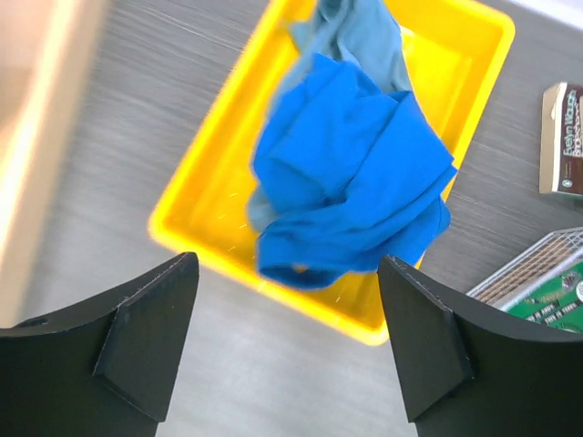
Grasp planning: width of the fabric located at [352, 167]? The fabric located at [352, 167] measures 18.1 centimeters across.
How far off is the fabric located at [352, 167] from whoever took this picture? Looking through the camera, the fabric located at [352, 167] is about 31.4 centimeters away.
Looking at this photo, what's the depth of the grey-blue garment located at [357, 32]? The photo places the grey-blue garment located at [357, 32] at a depth of 37.1 centimeters.
